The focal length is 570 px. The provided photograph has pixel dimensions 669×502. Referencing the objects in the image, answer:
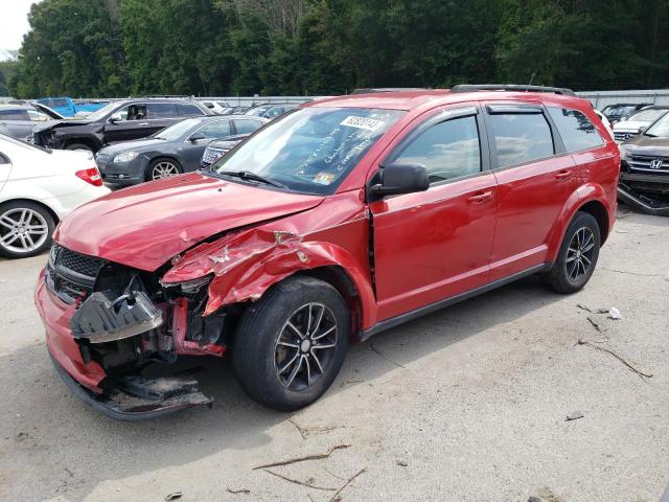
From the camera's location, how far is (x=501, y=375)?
3.80m

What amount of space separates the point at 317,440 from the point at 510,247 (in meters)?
2.29

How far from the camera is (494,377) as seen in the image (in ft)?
12.5

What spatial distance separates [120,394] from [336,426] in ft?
3.94

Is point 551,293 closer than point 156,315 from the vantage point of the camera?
No

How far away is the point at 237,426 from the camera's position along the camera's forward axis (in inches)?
127

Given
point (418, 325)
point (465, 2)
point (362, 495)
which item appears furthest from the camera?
point (465, 2)

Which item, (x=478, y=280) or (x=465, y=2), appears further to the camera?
(x=465, y=2)

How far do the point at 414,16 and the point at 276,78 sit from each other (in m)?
17.9

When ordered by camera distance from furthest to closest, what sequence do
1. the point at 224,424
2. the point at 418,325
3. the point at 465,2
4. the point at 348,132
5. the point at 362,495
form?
the point at 465,2 > the point at 418,325 > the point at 348,132 > the point at 224,424 > the point at 362,495

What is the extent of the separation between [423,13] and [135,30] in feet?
166

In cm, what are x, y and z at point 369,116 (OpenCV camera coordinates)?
(24, -93, 390)

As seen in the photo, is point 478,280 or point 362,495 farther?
point 478,280

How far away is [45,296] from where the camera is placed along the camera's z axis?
11.1 feet

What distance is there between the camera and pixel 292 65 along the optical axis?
55.2 m

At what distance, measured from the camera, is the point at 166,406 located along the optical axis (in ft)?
9.65

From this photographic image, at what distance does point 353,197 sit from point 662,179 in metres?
7.03

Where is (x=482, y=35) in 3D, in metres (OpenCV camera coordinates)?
(11.30, -16.50, 43.19)

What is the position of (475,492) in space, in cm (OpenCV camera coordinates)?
(68, 116, 273)

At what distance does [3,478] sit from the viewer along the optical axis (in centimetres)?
282

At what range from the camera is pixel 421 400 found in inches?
138

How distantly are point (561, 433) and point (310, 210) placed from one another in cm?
190

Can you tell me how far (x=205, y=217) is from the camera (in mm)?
3131
